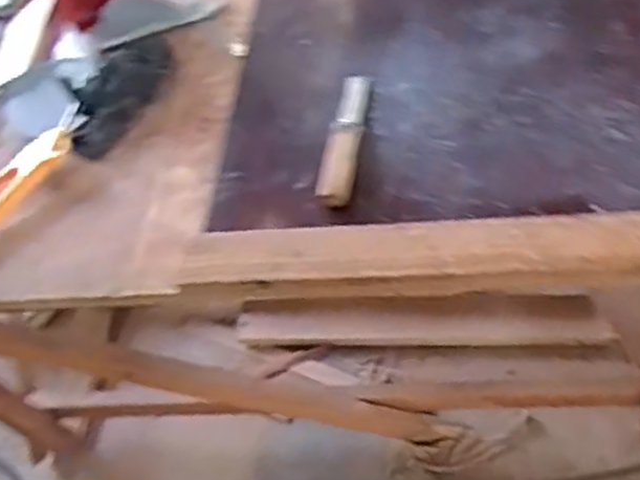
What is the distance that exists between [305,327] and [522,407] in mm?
479

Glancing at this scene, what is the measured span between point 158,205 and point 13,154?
202mm

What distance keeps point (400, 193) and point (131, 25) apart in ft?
1.398

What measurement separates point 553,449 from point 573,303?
0.353 meters

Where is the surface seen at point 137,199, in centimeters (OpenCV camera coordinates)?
(-19.1, -4.5, 82.2)

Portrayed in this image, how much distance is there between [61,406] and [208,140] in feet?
2.584

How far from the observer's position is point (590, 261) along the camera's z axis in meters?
0.661

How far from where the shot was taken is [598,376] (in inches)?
50.46

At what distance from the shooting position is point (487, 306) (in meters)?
1.566

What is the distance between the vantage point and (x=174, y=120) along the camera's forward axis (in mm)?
882

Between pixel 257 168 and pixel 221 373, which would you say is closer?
pixel 257 168

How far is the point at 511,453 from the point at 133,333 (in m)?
0.777

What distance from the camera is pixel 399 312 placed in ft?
5.209

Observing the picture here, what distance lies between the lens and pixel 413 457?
1.342 m

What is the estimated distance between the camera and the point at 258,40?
3.096ft

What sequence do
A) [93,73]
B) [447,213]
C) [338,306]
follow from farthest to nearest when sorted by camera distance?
[338,306]
[93,73]
[447,213]

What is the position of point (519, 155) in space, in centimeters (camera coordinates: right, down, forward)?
(21.6, -9.1, 75.6)

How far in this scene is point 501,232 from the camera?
0.682m

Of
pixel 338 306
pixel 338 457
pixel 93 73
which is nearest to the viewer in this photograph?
pixel 93 73

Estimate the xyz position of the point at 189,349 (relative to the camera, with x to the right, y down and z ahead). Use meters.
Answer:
(-0.253, 0.219, 1.539)

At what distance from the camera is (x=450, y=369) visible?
1.415 m

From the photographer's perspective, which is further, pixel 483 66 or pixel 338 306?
pixel 338 306

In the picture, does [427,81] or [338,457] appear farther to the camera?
[338,457]
